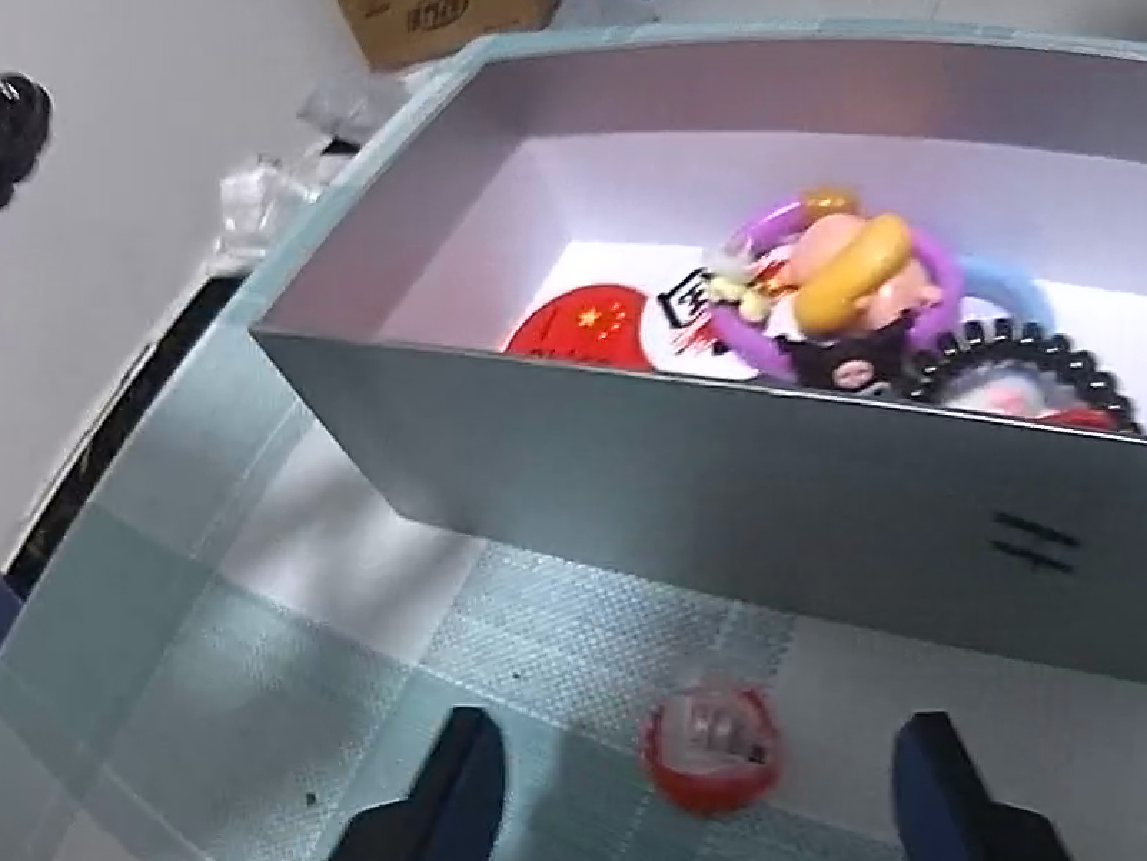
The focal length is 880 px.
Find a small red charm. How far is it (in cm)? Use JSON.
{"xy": [712, 745], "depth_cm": 13.6}
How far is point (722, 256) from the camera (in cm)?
17.7
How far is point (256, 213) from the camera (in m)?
0.940
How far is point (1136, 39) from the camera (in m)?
0.948
